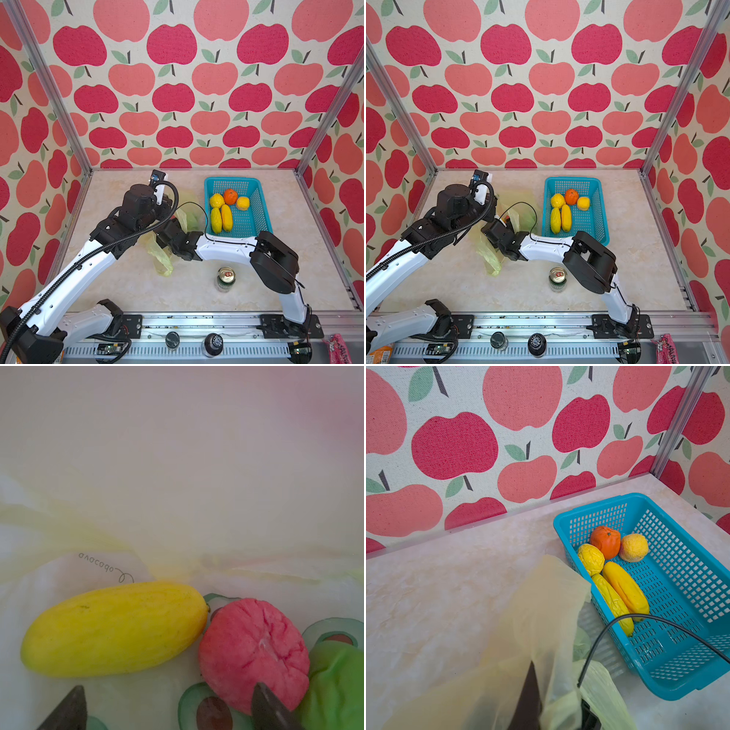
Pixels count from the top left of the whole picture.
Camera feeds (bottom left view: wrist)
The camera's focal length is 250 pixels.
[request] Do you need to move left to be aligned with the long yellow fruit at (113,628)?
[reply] yes
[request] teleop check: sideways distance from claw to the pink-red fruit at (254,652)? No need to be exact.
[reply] I'd say 2 in to the right.
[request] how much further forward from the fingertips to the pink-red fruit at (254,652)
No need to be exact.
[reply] That'd be 2 in.
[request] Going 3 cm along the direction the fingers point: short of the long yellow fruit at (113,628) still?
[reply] yes
